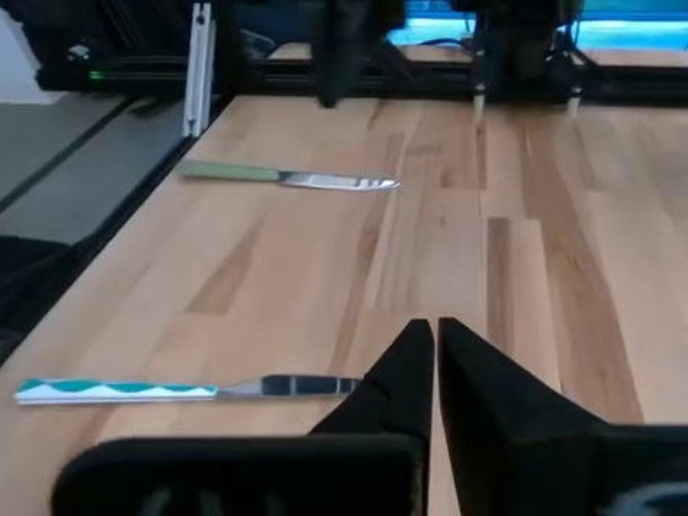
Point to the table, then give the depth in metres. Answer in JSON.
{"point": [553, 300], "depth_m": 0.315}
How far off is the surface at (465, 194) from the surface at (123, 265), in metres? Answer in JSON.
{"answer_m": 0.293}
Okay, how far behind the teal-patterned knife near (188, 387) does the surface at (181, 285) sit, in metres? Answer in JSON.
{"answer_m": 0.072}
